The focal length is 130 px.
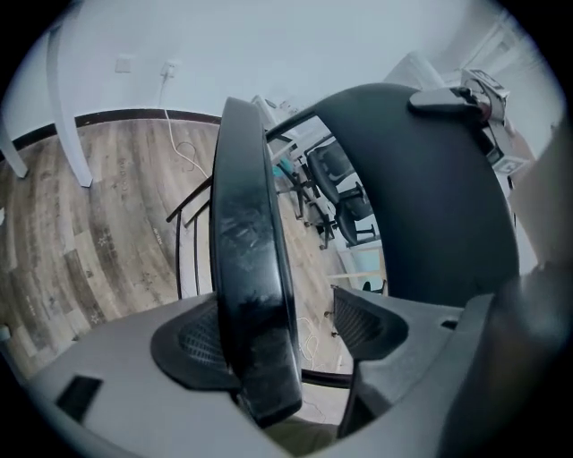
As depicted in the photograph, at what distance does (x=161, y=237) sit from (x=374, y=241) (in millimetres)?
2610

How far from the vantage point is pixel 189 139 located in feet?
2.453

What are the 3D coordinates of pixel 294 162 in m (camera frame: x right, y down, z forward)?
(0.128, -0.943, 1.851)

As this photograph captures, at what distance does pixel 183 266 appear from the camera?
0.580m

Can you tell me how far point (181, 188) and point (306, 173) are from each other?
66.53 inches

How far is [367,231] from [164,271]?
199.6cm

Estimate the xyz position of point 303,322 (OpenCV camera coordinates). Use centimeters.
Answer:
(18.0, 93.1, 113.6)

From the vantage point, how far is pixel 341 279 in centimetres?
207.4

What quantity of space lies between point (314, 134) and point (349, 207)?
1153mm

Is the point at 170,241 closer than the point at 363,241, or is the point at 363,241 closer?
the point at 170,241

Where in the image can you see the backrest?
[421, 197]

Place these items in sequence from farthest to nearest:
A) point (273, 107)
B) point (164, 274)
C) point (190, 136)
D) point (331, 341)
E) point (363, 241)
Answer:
point (363, 241) → point (331, 341) → point (273, 107) → point (190, 136) → point (164, 274)

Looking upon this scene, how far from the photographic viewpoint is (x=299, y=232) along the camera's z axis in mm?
1482

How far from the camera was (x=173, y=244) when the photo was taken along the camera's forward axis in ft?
1.877

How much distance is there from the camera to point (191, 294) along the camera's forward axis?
1.864ft

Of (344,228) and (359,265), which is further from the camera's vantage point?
(359,265)

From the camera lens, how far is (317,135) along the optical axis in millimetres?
1667

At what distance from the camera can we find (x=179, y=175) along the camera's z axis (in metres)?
0.666
